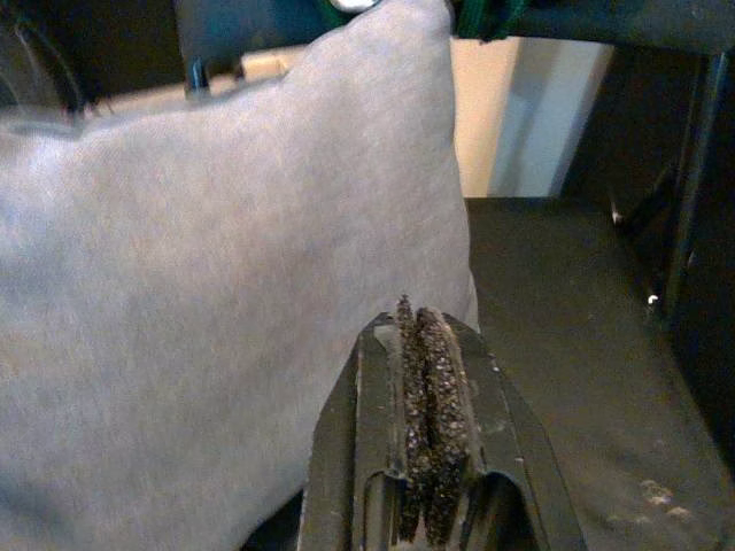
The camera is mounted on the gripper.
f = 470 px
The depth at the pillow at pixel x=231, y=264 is 19.0 cm.
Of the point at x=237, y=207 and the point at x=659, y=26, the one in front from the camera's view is the point at x=237, y=207.
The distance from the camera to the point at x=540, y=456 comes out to 7.1 cm.
